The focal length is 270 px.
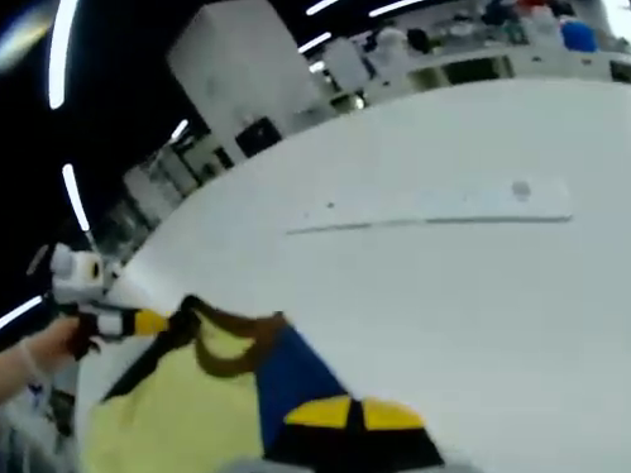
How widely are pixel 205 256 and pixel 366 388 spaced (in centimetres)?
40.1

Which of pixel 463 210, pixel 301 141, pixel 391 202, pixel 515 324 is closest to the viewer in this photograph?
pixel 515 324

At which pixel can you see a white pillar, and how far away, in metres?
(249,67), 2.189 metres

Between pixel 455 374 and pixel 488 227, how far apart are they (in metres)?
0.115

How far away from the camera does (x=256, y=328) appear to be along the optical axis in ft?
0.665

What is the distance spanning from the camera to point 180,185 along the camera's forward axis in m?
5.191

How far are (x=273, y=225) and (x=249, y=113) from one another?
8.375ft

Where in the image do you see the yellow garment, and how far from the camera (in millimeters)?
[173,434], 154 millimeters

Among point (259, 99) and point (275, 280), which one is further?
point (259, 99)

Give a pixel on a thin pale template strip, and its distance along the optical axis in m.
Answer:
[439,206], 0.211 m

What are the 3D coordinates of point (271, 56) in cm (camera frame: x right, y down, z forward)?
(-53.3, -194.8, 234.9)

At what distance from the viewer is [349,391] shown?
12.7 cm

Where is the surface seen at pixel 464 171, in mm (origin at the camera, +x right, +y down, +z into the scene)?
(148, -71, 234)

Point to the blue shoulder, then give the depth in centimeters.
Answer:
(294, 377), 14.3 centimeters

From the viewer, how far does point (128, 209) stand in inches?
177.68

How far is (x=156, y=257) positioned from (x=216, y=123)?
97.18 inches

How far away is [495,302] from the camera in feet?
0.391

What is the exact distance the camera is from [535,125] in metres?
0.239

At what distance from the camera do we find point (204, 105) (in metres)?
2.634

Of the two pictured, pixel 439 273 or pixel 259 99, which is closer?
pixel 439 273

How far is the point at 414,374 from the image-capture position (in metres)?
0.116
